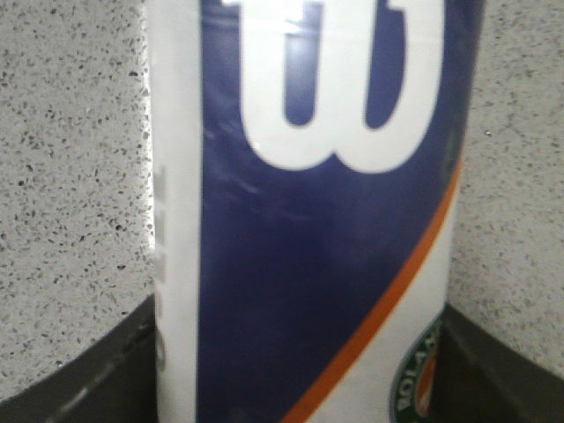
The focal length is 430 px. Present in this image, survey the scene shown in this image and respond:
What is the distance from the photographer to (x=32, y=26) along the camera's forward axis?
0.610ft

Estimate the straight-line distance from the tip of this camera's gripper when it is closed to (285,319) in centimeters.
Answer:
3.5

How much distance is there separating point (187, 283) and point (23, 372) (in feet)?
0.492

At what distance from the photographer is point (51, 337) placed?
0.188 metres

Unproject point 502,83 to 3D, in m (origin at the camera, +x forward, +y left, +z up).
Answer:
(0.197, -0.101, 0.053)

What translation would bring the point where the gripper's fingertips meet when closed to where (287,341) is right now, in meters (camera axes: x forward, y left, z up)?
(-0.033, 0.001, 0.005)

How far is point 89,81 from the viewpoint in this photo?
7.38 inches

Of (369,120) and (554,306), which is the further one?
(554,306)

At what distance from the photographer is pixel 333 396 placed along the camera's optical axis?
0.280ft

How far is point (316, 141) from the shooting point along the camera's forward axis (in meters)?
0.078

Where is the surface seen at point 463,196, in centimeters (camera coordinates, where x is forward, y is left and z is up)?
(19.7, -8.4, 0.2)

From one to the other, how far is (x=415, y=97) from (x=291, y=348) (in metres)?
0.052

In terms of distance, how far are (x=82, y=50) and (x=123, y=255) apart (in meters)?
0.089

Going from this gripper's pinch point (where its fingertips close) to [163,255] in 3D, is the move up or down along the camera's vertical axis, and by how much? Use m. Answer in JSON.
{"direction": "up", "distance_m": 0.021}

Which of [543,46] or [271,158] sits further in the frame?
[543,46]

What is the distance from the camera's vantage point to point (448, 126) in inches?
3.13

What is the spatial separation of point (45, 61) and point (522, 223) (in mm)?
221

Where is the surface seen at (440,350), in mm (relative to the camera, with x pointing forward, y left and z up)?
(87, -32, -30)

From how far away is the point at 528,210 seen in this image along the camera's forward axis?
199mm

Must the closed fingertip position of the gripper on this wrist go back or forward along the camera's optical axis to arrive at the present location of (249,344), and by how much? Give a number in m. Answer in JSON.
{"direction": "back", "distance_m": 0.033}

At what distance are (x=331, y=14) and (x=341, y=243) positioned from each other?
0.040m

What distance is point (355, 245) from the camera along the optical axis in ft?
0.268

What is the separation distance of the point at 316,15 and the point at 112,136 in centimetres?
13.9

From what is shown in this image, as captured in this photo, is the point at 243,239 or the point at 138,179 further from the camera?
the point at 138,179

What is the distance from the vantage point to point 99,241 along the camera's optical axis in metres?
0.189
